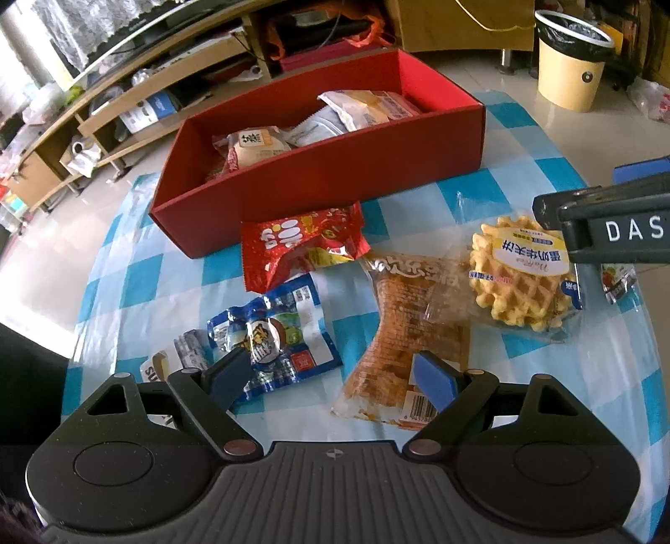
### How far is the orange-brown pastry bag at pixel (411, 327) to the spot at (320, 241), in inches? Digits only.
3.2

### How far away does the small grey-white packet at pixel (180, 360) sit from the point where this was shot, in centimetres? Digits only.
20.7

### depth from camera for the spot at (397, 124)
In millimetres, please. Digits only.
203

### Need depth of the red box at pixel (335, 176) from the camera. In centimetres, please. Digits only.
23.4

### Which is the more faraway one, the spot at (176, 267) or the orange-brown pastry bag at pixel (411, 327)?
spot at (176, 267)

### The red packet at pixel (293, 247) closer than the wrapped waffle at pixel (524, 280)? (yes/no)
No

